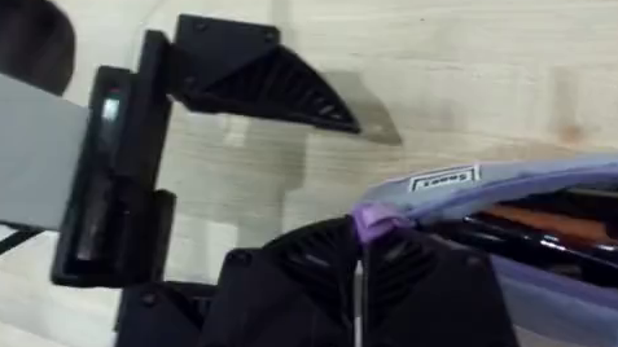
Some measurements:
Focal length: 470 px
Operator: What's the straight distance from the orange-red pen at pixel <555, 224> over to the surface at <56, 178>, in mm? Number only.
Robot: 222
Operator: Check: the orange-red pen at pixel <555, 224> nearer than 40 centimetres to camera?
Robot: Yep.
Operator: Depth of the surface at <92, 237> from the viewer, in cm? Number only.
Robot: 21.0
